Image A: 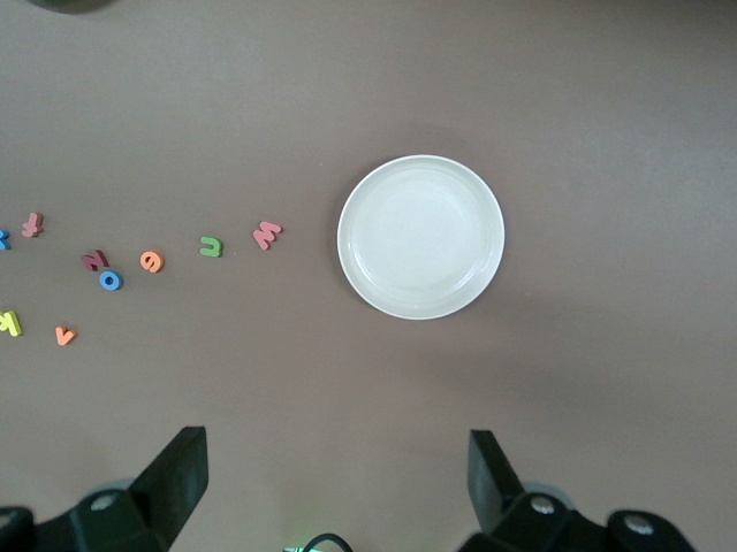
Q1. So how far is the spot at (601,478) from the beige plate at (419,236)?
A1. Looks like 17.3 inches.

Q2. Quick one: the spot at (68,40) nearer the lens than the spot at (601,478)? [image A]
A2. yes

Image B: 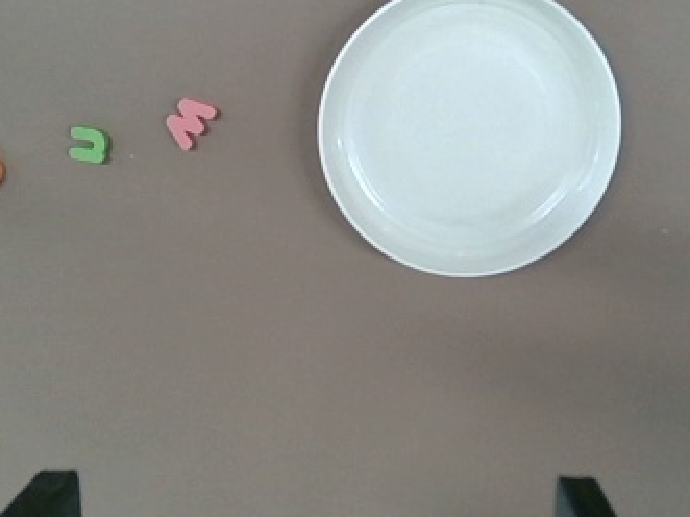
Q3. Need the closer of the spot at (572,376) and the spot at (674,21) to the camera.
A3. Going with the spot at (674,21).

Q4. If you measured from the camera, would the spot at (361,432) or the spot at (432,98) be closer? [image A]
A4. The spot at (432,98) is the nearer one.

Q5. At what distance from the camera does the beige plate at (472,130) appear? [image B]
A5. 21.3 inches, roughly.

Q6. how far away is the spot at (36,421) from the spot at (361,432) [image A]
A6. Straight line: 18.2 inches.

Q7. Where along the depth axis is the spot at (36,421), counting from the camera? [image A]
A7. The camera is 24.7 inches from the spot at (36,421).

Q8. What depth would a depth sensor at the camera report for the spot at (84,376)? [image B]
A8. It's roughly 24.5 inches from the lens.

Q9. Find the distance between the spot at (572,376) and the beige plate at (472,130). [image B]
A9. It comes to 7.9 inches.

